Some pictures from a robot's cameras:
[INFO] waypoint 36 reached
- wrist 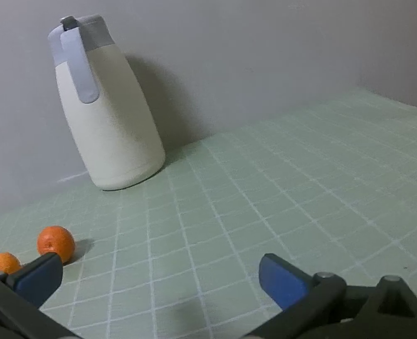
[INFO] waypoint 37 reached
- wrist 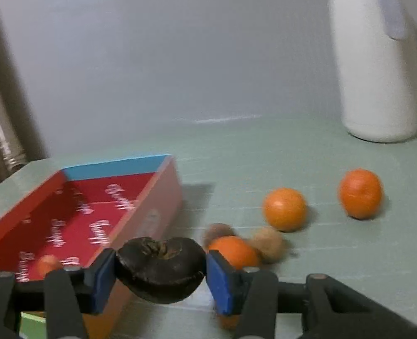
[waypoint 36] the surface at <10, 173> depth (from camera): 54 cm
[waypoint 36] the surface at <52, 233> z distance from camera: 29 cm
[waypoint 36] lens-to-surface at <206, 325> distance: 19 cm
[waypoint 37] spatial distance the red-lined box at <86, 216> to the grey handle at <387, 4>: 44 cm
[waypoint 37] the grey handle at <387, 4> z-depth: 26 cm
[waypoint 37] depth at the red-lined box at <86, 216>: 37 cm
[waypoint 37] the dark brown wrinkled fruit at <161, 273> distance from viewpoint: 12 cm
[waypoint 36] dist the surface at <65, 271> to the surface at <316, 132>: 38 cm
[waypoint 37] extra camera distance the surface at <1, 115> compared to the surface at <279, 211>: 40 cm
